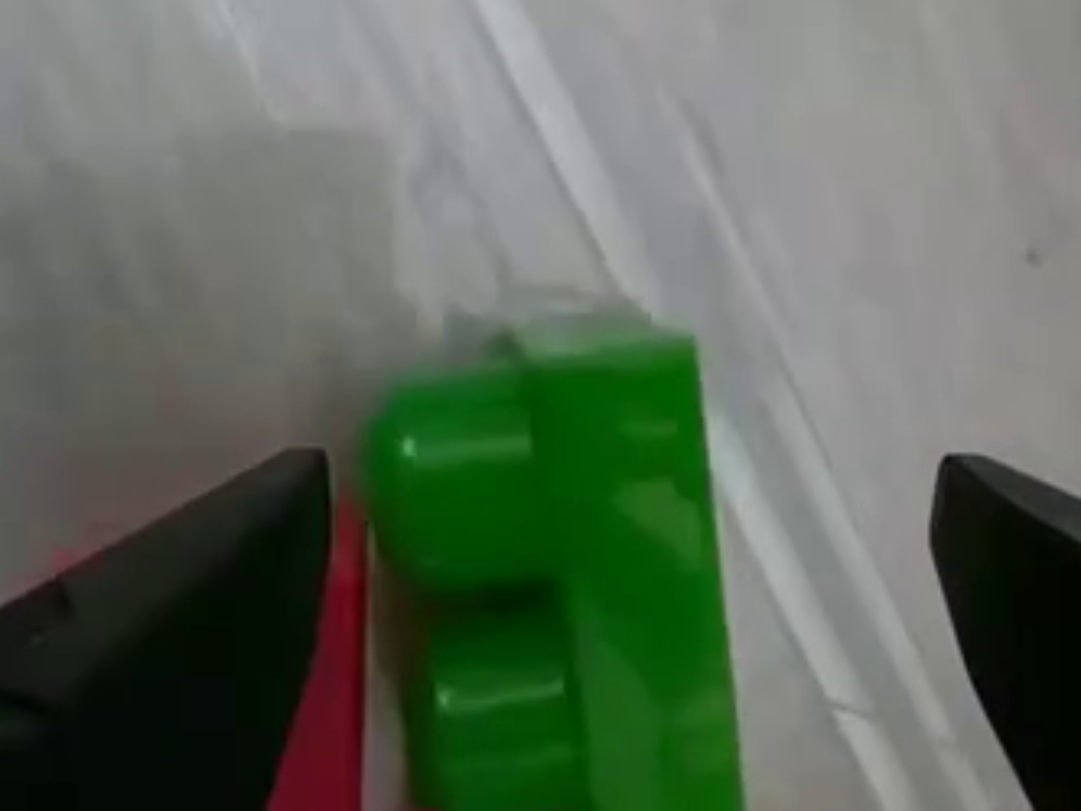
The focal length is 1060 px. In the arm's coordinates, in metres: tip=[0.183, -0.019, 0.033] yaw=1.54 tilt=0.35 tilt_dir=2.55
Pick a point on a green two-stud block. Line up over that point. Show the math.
Green two-stud block: at (535, 451)
Spot straight below the gripper: (621, 487)
Error right in the picture ~ -0.009 m
Error up in the picture ~ 0.004 m
Picture right, in the arm's axes = (cos(yaw), sin(yaw)) = (cos(1.54), sin(1.54)) = (0.031, 1.000)
Picture up, in the arm's axes = (-sin(yaw), cos(yaw)) = (-1.000, 0.031)
Move = error right * picture right + error up * picture up = -0.009 * (0.031, 1.000) + 0.004 * (-1.000, 0.031) = (-0.004, -0.009) m
Goal = tip + move = (0.183, -0.019) + (-0.004, -0.009) = (0.179, -0.028) m
Distance to move = sqrt((-0.004)**2 + (-0.009)**2) = 0.010 m
Already lined up (within 0.02 m)? 0.010 < 0.02, so yes
